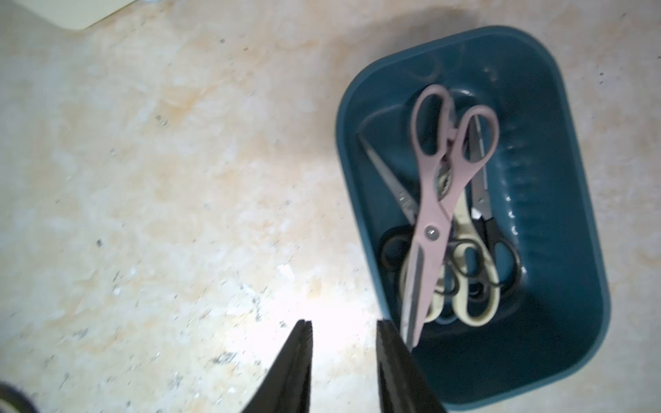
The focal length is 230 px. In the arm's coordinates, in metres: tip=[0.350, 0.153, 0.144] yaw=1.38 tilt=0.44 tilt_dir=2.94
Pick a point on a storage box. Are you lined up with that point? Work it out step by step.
Storage box: at (558, 199)
Spot straight below the gripper: (339, 254)
Gap right in the picture ≈ 0.171 m
Gap up in the picture ≈ 0.051 m
Picture right, in the arm's axes = (cos(yaw), sin(yaw)) = (cos(1.38), sin(1.38)) = (0.190, 0.982)
Picture up, in the arm's axes = (-sin(yaw), cos(yaw)) = (-0.982, 0.190)
Move = gap right · picture right + gap up · picture up = 0.171 · (0.190, 0.982) + 0.051 · (-0.982, 0.190) = (-0.018, 0.178) m
Goal = tip + move = (0.350, 0.153) + (-0.018, 0.178) = (0.332, 0.331) m
Length of the move = √((-0.018)² + 0.178²) = 0.179 m
Lined up (within 0.02 m)? 0.179 ≥ 0.02, so no
